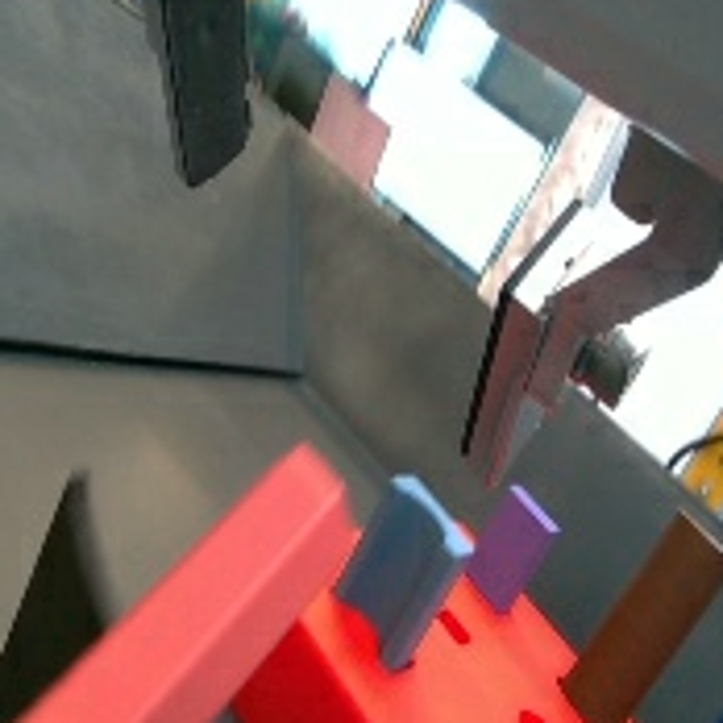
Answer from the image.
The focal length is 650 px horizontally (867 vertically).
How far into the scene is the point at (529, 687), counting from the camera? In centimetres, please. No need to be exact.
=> approximately 35 cm
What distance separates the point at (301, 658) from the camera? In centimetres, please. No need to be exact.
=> approximately 26 cm
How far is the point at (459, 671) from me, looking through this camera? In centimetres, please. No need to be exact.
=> approximately 31 cm
